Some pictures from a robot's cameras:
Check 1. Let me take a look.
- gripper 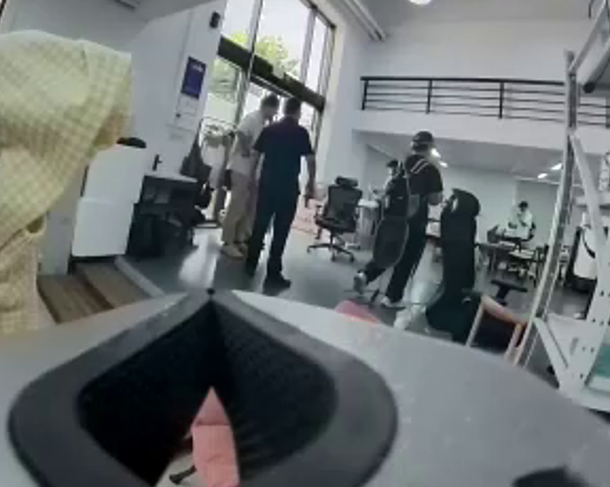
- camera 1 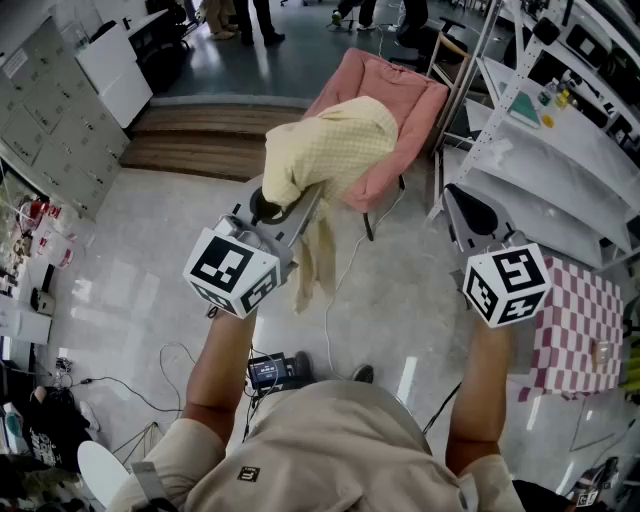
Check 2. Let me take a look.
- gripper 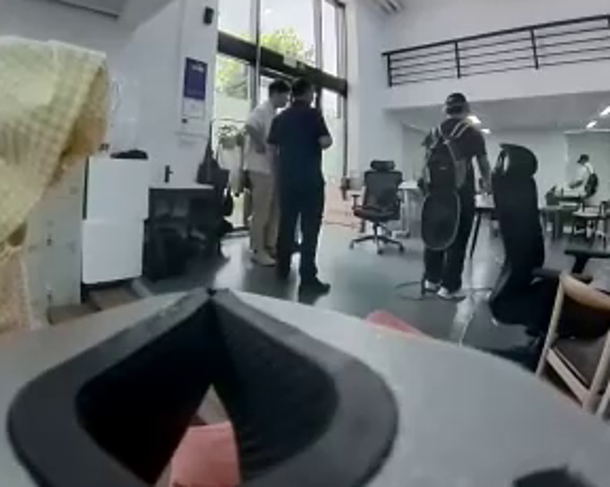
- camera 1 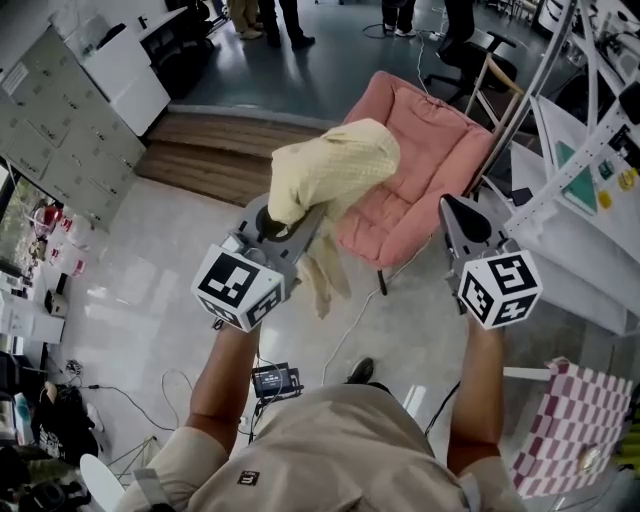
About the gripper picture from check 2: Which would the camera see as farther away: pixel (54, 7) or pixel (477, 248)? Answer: pixel (477, 248)
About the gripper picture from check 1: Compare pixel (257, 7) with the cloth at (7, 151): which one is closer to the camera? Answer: cloth at (7, 151)
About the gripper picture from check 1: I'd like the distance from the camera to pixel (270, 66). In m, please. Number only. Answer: 4.69
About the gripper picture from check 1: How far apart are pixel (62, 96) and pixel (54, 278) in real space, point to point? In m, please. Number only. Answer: 2.82
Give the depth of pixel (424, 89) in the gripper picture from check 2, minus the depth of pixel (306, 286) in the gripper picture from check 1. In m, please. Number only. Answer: 3.07
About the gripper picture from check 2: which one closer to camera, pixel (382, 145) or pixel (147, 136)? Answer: pixel (147, 136)
